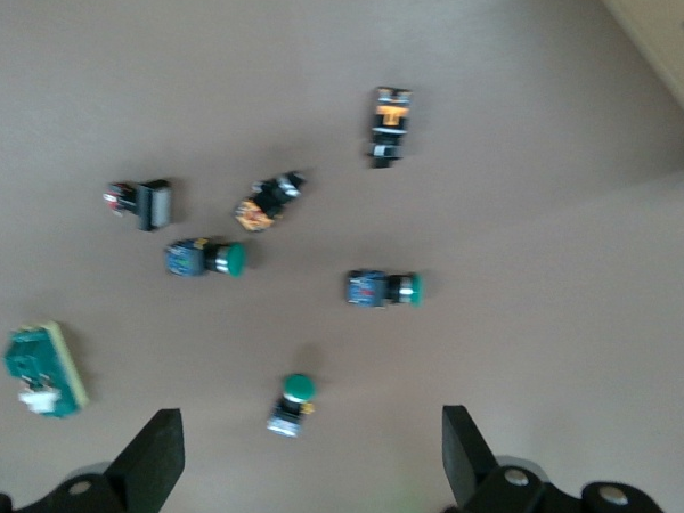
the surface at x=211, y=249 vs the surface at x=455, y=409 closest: The surface at x=455, y=409.
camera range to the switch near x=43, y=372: 51.7 cm.
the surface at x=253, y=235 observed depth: 49.0 cm.
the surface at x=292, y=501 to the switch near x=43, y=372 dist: 37.4 cm.
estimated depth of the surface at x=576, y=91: 42.7 cm.
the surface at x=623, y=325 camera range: 51.7 cm.
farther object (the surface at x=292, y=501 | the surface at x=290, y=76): The surface at x=292, y=501.
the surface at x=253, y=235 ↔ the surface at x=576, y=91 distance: 36.1 cm.
